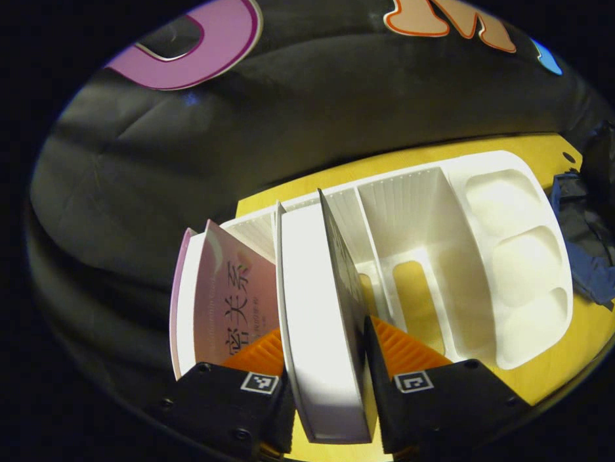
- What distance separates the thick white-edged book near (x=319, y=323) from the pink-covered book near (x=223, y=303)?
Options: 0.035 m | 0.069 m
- 0.069 m
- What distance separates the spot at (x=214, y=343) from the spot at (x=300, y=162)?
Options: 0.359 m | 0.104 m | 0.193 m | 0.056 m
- 0.359 m
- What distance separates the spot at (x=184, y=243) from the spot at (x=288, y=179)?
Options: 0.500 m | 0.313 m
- 0.313 m
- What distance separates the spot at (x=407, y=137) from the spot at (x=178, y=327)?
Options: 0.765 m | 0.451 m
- 0.451 m
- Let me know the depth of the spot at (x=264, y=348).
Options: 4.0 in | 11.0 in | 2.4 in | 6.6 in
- 4.0 in
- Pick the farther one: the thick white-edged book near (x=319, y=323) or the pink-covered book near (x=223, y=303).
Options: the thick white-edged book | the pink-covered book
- the pink-covered book
